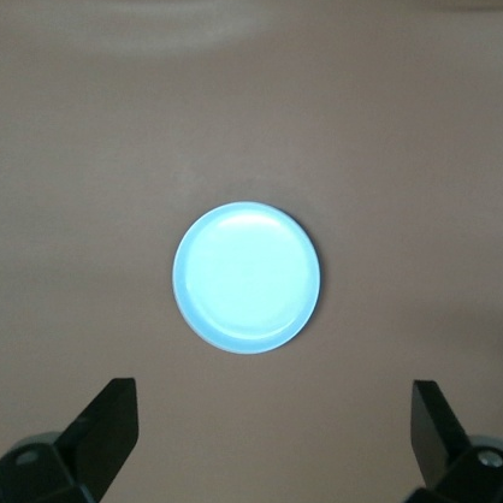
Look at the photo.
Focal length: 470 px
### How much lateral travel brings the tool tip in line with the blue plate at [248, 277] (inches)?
Something like 2.3 inches left.

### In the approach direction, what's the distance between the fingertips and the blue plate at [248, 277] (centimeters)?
Looks like 41.6 centimeters.

